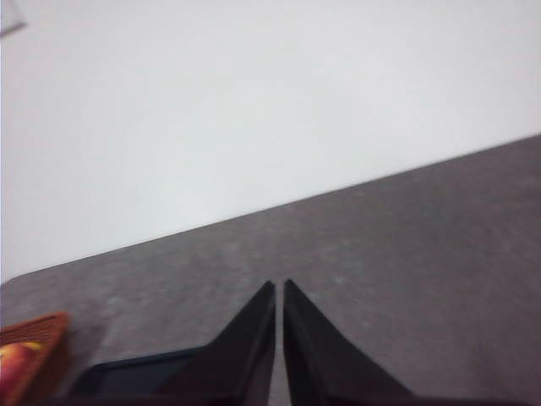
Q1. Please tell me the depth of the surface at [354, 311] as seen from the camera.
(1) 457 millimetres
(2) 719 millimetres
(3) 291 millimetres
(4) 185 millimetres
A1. 1

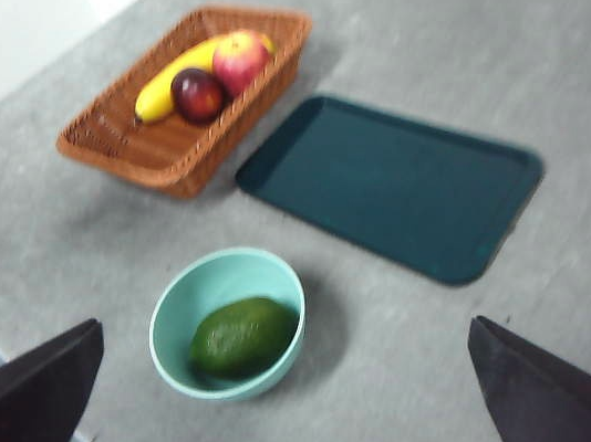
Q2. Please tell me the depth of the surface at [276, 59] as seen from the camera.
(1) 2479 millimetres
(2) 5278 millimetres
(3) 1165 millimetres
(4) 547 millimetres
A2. 4

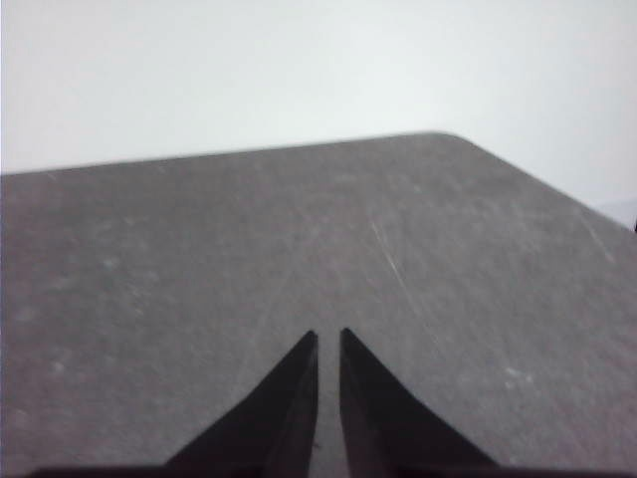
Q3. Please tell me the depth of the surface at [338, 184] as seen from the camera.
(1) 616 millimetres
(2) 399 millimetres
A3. 1

